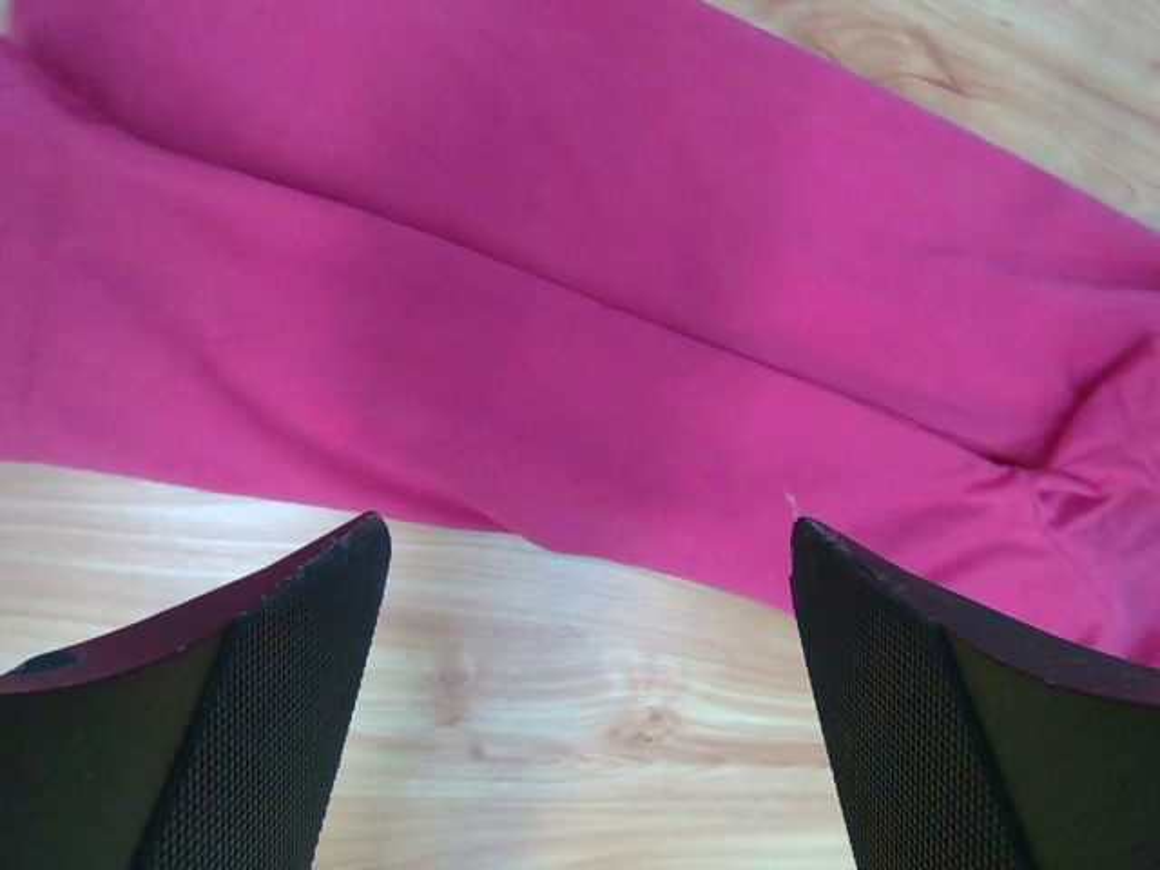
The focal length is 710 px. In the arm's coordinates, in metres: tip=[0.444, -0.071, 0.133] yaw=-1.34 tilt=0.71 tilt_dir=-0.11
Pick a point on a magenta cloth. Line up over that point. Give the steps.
Magenta cloth: pixel (546, 309)
Spot straight below the gripper: (504, 435)
Gap right in the image ≈ 0.016 m
Gap up in the image ≈ 0.045 m
Image right, in the arm's axes = (cos(yaw), sin(yaw)) = (cos(-1.34), sin(-1.34)) = (0.229, -0.973)
Image up, in the arm's axes = (-sin(yaw), cos(yaw)) = (0.973, 0.229)
Move = gap right · image right + gap up · image up = 0.016 · (0.229, -0.973) + 0.045 · (0.973, 0.229) = (0.047, -0.005) m
New position = tip + move = (0.444, -0.071) + (0.047, -0.005) = (0.491, -0.076) m
Distance to move = √(0.047² + (-0.005)²) = 0.047 m
Lined up to begin with (within 0.02 m)? 0.047 ≥ 0.02, so no
